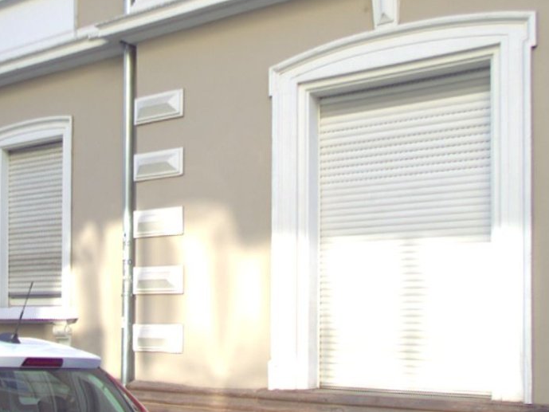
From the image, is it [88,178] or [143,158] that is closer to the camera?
[143,158]

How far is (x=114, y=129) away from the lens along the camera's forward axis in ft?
26.4

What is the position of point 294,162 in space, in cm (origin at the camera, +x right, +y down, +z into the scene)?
(14, -34, 688)

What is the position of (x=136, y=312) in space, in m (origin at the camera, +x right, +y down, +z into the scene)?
(-1.33, 1.00, 7.64)

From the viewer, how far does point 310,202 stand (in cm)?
685

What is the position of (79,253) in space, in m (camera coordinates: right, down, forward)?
(-2.02, 0.45, 8.10)

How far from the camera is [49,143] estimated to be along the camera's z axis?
8.66m

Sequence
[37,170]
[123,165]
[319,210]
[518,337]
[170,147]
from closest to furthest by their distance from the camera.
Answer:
[518,337], [319,210], [170,147], [123,165], [37,170]

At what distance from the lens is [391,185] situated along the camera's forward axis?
6759mm

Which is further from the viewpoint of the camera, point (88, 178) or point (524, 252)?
point (88, 178)

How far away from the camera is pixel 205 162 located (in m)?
7.26

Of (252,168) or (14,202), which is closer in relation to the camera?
(252,168)

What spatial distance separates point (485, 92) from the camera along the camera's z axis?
6603 mm

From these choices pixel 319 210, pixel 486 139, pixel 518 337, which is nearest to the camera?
pixel 518 337

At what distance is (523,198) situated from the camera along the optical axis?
607cm

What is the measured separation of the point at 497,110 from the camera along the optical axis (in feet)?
21.1

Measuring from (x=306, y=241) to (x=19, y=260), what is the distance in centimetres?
367

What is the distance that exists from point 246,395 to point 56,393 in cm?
326

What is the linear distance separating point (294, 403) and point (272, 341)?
0.54 m

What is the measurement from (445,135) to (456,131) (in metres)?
0.09

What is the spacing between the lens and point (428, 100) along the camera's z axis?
6768mm

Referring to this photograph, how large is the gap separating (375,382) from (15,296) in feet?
14.2

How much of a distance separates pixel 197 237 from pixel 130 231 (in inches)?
31.7
